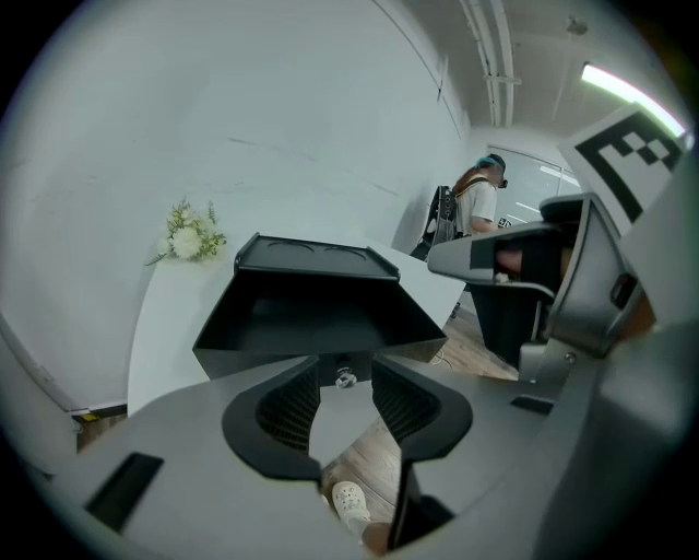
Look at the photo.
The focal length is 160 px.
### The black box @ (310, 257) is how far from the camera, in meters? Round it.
I'd estimate 0.26 meters.

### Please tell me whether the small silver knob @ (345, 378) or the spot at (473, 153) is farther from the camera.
The spot at (473, 153) lies farther out.

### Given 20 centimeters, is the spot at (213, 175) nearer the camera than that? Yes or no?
no

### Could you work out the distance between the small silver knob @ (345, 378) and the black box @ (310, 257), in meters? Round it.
Around 0.19 meters, point to point.

